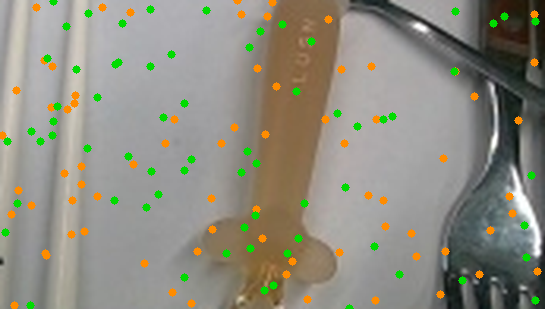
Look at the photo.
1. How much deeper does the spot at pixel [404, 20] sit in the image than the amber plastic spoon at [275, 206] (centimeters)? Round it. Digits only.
5
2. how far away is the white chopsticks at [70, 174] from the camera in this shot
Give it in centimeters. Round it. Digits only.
15
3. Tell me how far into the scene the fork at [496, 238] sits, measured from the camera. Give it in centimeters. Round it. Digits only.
16
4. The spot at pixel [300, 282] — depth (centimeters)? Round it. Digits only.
15
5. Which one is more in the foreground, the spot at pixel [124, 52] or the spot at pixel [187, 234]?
spot at pixel [187, 234]
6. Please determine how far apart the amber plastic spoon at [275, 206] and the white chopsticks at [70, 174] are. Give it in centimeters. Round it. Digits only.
5
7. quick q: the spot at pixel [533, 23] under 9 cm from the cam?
no
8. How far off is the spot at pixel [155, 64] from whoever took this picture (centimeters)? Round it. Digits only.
17
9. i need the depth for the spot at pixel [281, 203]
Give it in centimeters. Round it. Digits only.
15
